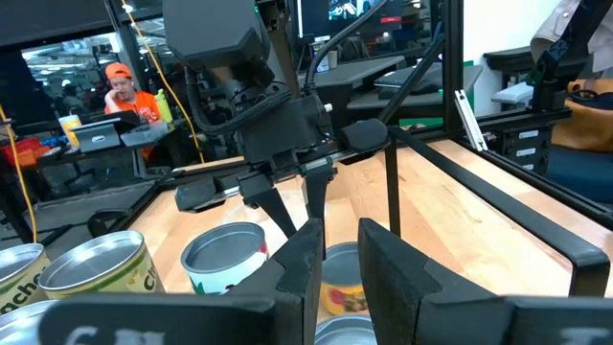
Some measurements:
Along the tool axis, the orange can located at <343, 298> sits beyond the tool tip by 0.11 m.
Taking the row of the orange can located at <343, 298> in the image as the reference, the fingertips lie above it.
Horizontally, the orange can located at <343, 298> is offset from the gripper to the right.
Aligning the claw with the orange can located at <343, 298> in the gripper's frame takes 0.02 m right and 0.13 m down.
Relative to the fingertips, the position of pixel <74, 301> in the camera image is lower.
